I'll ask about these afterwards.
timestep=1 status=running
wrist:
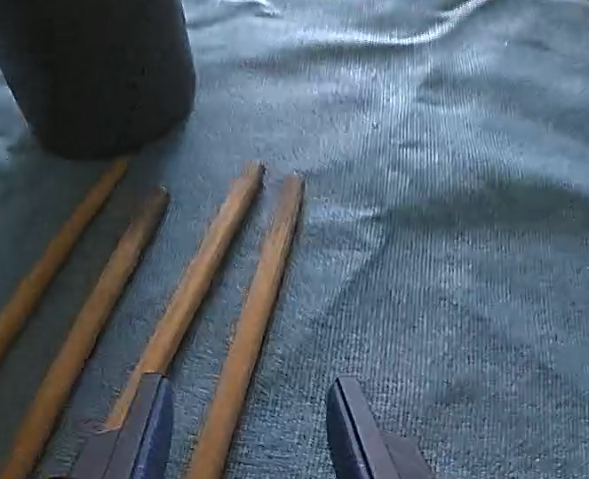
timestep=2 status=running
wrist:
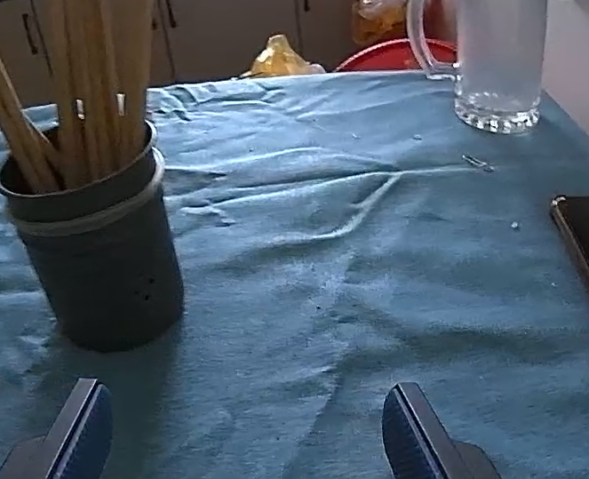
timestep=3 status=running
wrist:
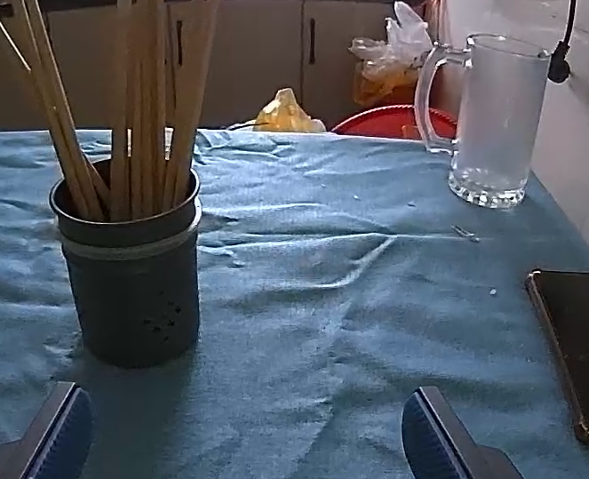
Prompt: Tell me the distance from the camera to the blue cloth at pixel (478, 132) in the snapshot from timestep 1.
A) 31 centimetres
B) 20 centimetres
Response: B

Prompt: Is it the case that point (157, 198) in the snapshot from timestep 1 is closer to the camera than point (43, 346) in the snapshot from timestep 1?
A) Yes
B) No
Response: B

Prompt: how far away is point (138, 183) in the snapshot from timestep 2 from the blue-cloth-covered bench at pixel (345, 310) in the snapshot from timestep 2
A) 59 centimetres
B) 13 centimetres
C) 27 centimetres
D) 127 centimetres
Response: B

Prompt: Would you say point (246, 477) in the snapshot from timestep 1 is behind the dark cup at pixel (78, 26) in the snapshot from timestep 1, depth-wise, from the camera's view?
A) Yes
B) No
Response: B

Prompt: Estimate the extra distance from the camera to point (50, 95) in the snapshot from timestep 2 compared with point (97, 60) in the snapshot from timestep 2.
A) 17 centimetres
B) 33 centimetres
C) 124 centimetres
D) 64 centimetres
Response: C

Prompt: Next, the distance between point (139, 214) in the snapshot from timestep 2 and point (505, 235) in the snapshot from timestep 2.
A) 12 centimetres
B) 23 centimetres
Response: B

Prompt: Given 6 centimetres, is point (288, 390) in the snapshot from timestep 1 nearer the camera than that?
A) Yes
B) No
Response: B

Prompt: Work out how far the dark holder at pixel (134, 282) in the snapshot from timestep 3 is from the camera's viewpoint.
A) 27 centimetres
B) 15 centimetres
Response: A

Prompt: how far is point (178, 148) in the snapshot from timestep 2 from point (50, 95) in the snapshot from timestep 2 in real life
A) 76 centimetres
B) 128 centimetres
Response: B

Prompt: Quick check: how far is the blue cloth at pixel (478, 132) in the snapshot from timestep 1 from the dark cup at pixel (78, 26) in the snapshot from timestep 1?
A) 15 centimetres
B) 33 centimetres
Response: A

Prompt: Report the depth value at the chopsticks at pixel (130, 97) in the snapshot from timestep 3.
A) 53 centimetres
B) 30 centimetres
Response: B

